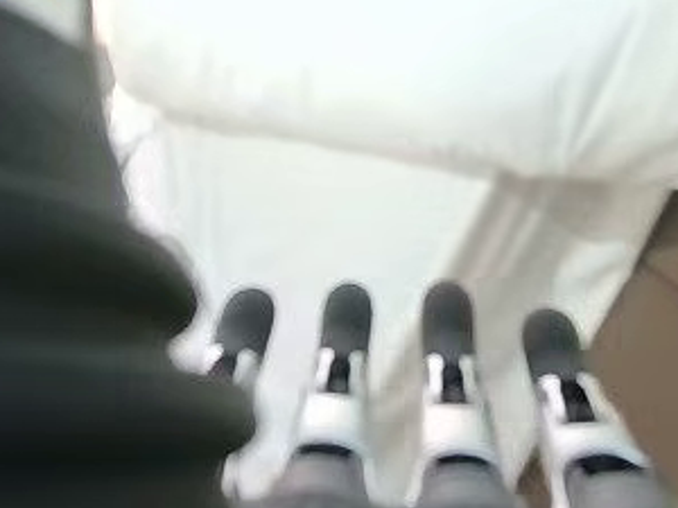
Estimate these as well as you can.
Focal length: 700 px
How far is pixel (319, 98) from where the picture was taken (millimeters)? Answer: About 643 millimeters.
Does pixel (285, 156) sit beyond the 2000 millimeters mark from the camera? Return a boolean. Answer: False
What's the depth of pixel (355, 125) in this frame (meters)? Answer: About 0.616 meters.
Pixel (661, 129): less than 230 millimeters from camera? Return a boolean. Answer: False
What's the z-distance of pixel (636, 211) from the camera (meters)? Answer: About 0.578 meters.
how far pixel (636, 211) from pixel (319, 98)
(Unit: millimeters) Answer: About 292 millimeters.
